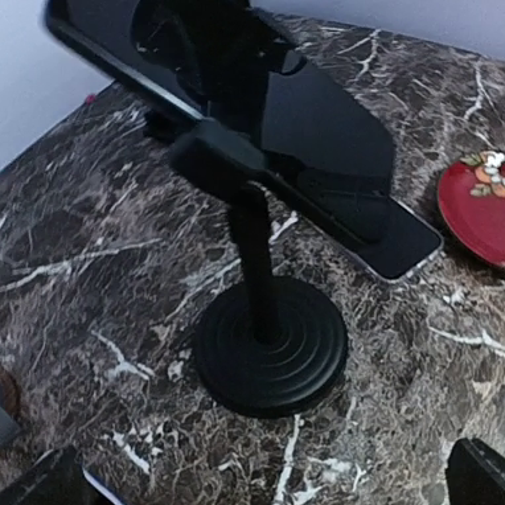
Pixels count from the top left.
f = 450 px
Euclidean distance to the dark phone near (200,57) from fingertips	127 millimetres
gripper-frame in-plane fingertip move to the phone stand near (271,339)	5 millimetres right and 103 millimetres down
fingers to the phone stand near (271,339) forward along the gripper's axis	187 millimetres
